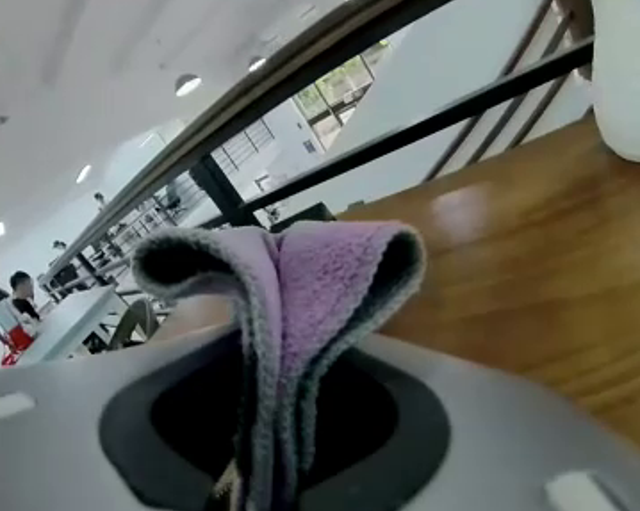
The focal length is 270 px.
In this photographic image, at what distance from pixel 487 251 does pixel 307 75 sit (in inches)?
16.58

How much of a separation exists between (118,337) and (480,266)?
143.7 cm

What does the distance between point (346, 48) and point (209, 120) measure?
1.103 ft

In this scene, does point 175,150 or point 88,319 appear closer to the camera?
point 175,150

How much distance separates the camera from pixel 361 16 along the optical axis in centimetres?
33.2

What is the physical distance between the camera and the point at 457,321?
332mm

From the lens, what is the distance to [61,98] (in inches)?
127.12

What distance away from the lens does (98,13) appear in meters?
2.374

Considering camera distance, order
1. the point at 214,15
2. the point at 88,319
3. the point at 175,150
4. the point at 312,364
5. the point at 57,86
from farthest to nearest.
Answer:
the point at 214,15 → the point at 57,86 → the point at 88,319 → the point at 175,150 → the point at 312,364

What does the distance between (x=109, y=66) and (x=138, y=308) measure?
19.659ft

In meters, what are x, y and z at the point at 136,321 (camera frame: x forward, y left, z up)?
(1.111, 0.840, -0.345)

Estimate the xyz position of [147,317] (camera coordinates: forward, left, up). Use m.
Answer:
(1.031, 0.722, -0.296)

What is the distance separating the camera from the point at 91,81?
3.636 meters

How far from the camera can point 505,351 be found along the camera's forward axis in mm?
273

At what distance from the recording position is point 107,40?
9.940 feet

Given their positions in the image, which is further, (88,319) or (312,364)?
(88,319)

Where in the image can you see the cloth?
[314, 275]

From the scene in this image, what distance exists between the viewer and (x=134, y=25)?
3137 mm
